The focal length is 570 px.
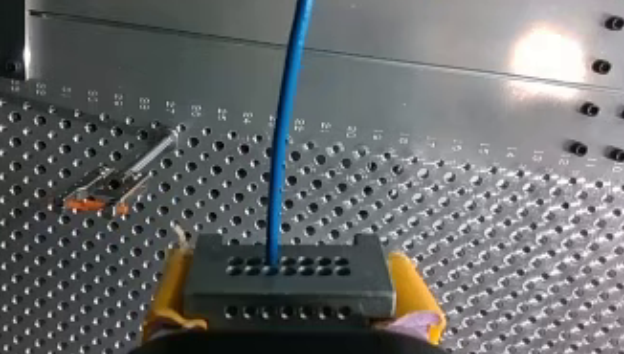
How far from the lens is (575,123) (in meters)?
0.436

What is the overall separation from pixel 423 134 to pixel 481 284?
0.134m

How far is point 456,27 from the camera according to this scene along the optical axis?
0.418 m

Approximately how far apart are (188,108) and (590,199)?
31.4cm

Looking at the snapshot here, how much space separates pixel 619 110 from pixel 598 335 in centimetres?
18.7

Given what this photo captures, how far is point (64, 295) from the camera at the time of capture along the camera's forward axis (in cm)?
48.3

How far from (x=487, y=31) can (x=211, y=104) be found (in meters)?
0.206

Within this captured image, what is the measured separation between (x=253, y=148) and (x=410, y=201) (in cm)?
13.0

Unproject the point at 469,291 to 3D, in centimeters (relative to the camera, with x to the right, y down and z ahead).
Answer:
(12.8, 9.4, 47.7)

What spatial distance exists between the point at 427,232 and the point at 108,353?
0.298m

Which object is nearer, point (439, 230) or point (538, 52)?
point (538, 52)

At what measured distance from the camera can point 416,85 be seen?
0.429 m

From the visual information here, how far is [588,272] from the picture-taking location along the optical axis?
18.59 inches

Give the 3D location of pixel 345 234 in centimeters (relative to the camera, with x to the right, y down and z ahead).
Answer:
(2.7, 4.6, 46.5)

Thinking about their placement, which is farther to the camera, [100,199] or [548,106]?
[548,106]

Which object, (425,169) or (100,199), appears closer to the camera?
(100,199)

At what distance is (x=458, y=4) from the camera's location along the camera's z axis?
41.3 cm

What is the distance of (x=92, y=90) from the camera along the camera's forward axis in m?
0.433

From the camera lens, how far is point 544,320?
483 millimetres

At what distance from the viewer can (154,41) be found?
422 millimetres

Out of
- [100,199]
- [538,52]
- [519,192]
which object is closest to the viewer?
[100,199]

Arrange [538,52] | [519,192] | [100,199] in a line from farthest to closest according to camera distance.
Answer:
[519,192] → [538,52] → [100,199]

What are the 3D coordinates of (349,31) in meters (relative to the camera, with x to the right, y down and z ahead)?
(0.027, -0.105, 0.419)
